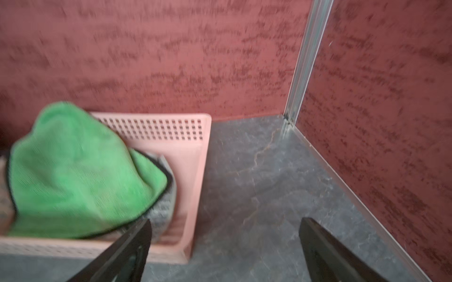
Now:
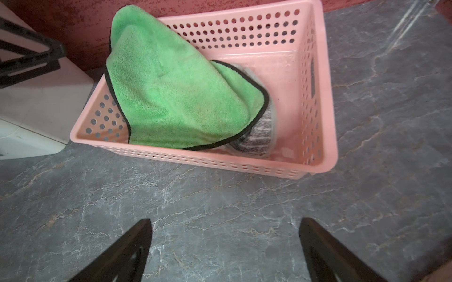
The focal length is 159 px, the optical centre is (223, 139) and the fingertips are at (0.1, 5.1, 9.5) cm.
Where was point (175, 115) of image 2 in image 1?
[80, 198]
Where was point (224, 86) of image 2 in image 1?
[132, 172]
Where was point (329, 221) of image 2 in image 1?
out of view
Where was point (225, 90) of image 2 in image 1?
[131, 175]
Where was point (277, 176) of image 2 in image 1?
[165, 261]
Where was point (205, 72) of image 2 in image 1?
[119, 159]
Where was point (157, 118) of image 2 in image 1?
[57, 202]
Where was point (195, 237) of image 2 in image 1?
out of view
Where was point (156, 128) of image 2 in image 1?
[52, 214]
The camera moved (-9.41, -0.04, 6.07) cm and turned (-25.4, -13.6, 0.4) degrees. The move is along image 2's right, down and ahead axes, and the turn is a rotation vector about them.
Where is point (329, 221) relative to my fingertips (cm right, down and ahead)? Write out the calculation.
Same point in image 1: out of view, so can't triangulate
Depth by eye ~ 19.6 cm
Right of the camera ~ 13.1 cm
Down from the camera ~ 9.5 cm
Offset = (right, down, depth) - fingertips = (13.1, 9.5, 19.6) - (0.1, 5.1, 9.5) = (13.0, 4.4, 10.1) cm
Between the fingers? no
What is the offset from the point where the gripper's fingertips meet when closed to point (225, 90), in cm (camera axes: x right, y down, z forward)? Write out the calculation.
Same point in image 1: (131, 175)
Lens distortion: small
Without the rotation = (131, 175) rotated by (25.4, 13.6, -0.4) degrees = (176, 103)
Disparity in x = 176 - 225 = -49 px
Pixels from centre = 176 - 223 = -47 px
Depth = (focal length * move right - pixels from centre * move ahead) / disparity = (159 * (-9.41) - (-47) * 6.07) / (-49) = (-1496.19 - (-285.29)) / (-49) = -1210.9 / (-49) = 24.7 cm
Right of the camera ~ 0.4 cm
Down from the camera ~ -7.1 cm
Offset = (right, down, depth) - fingertips = (0.4, -7.1, 24.7) - (0.1, 5.1, 9.5) = (0.3, -12.2, 15.2) cm
Between the fingers? no
